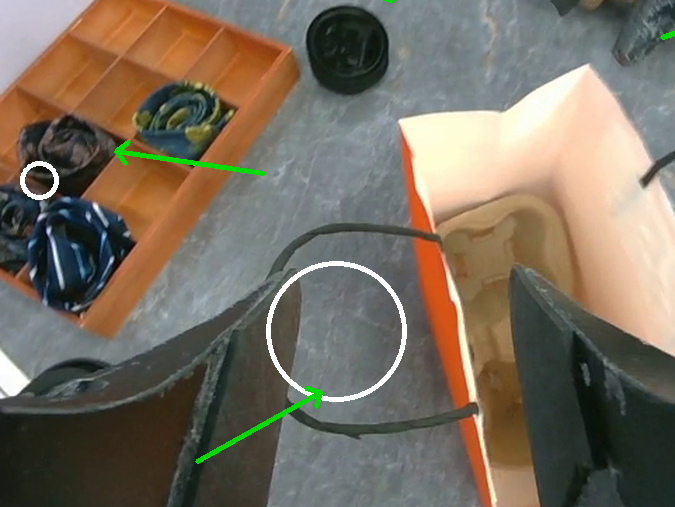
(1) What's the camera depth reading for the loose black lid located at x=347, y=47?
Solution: 0.609 m
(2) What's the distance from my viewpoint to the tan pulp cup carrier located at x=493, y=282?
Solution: 0.439 m
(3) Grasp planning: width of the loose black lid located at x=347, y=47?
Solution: 0.088 m
